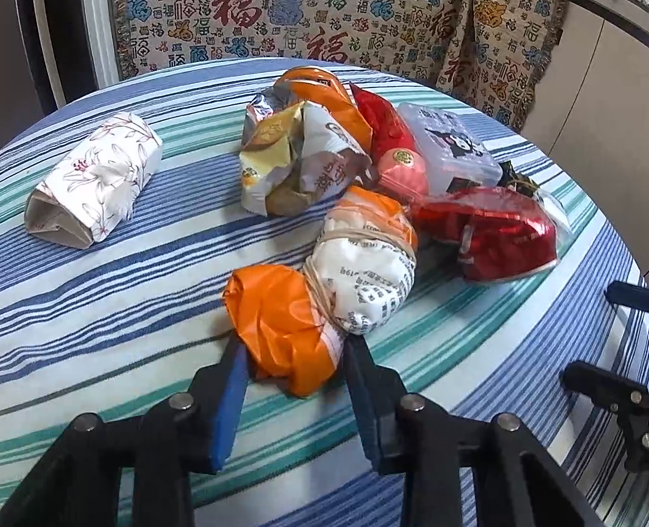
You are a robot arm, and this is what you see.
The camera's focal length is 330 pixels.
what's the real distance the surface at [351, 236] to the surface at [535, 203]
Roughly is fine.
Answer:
Somewhere around 99 millimetres.
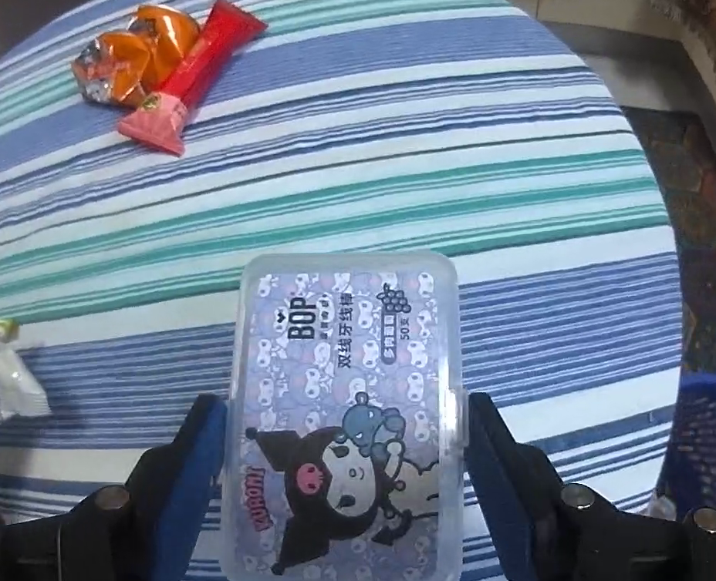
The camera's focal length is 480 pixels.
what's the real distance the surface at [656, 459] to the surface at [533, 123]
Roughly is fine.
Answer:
Somewhere around 167 millimetres.
